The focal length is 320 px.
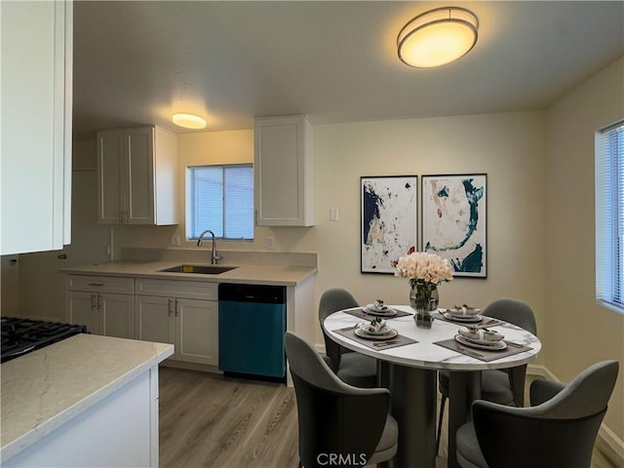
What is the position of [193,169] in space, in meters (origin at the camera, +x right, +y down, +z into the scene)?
(-1.38, -0.76, 3.76)

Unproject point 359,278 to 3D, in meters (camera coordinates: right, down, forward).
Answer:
(0.48, 0.45, 3.27)

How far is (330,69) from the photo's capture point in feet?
6.88

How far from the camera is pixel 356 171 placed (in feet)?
10.7

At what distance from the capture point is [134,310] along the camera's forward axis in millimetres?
3006

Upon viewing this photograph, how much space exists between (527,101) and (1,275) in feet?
20.1

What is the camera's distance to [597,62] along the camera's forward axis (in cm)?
199

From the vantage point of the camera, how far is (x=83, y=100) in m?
2.64

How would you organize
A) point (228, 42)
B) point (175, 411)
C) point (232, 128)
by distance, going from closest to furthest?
point (228, 42), point (175, 411), point (232, 128)

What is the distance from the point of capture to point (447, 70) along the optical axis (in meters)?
2.10

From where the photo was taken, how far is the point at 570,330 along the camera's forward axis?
2.45m

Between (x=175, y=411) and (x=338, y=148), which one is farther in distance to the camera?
(x=338, y=148)

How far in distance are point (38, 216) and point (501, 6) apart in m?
1.93

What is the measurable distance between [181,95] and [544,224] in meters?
3.27

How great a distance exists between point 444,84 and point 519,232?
153cm

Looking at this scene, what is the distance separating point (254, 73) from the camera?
215cm

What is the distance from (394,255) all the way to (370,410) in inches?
77.6

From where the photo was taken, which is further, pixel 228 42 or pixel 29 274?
pixel 29 274

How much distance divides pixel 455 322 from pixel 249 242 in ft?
7.54

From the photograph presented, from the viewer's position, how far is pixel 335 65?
2.04 meters

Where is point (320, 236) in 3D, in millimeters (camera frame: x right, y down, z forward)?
(87, 26, 3363)

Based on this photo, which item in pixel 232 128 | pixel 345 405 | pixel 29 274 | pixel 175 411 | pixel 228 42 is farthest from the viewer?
pixel 29 274

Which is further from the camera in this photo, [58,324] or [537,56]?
[537,56]
